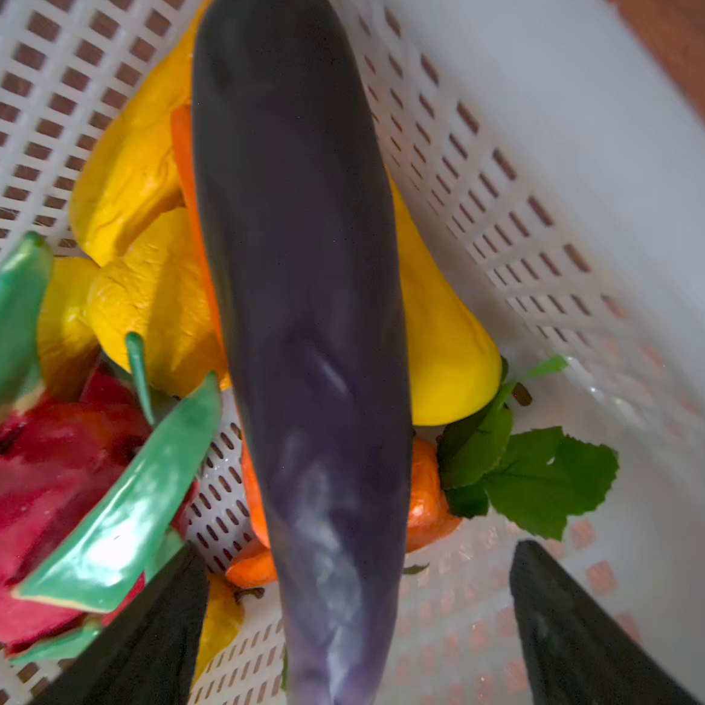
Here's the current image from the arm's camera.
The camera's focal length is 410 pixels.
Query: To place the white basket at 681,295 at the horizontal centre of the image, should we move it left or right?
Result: left
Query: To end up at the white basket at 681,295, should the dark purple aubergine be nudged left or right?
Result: right
